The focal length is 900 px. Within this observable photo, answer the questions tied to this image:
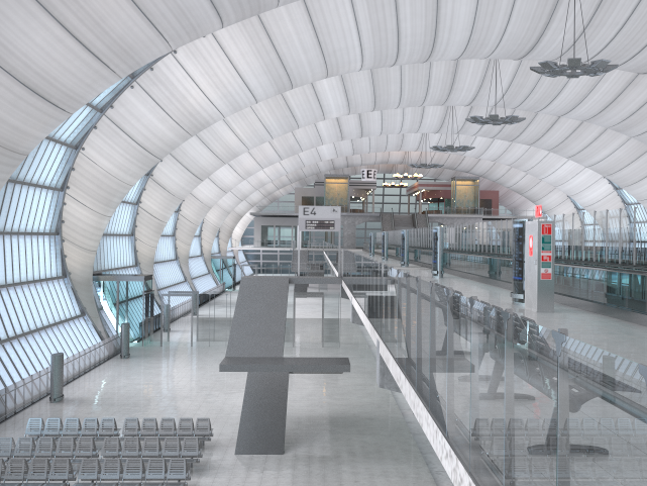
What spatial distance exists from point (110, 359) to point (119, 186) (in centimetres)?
909

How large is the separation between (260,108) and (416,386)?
5587 centimetres

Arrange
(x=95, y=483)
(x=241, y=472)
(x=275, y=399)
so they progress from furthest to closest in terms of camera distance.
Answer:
(x=275, y=399), (x=241, y=472), (x=95, y=483)

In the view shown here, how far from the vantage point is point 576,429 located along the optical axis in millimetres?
3188

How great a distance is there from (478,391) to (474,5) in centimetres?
4126

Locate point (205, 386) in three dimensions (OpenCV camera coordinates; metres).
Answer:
(-5.03, 6.12, 38.70)

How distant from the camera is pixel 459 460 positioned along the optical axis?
18.8 feet

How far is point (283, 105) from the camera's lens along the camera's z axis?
208 ft

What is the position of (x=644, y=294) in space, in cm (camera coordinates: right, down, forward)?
(552, 89, 1516)

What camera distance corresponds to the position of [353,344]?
5444cm

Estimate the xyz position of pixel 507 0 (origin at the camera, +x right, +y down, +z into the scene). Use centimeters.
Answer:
(907, -1196, 4358)

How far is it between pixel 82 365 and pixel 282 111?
27.6m

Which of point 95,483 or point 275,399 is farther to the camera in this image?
point 275,399

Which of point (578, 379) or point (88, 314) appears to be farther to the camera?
point (88, 314)

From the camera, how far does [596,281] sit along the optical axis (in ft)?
58.4

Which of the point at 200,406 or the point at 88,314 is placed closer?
the point at 200,406

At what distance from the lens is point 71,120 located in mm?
41177

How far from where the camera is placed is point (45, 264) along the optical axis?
4493cm

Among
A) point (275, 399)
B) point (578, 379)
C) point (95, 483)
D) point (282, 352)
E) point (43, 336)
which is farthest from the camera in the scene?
point (43, 336)

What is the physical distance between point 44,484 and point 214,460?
5367mm

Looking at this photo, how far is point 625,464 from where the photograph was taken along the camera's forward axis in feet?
8.81

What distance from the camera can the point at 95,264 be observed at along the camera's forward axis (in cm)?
5428

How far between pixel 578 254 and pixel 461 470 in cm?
1937
